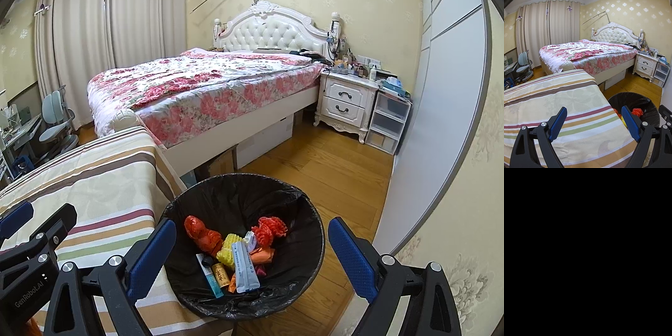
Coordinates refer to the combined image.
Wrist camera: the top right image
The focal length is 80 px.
**Question:** Where along the depth axis is pixel (645, 94), counting from the camera (feet)?
**Answer:** 3.6

**Question:** checking depth order, pixel (536, 111) or the curtains at (547, 32) nearer the camera?
**Answer:** pixel (536, 111)

**Question:** is the camera less than 0.2 feet away from pixel (607, 139)
Yes or no?
**Answer:** no

**Question:** does pixel (631, 67) exceed 3 feet in distance from the camera
Yes or no?
**Answer:** yes

**Question:** dist the curtains at (547, 32) to pixel (631, 67) (feet)?
**Answer:** 9.2

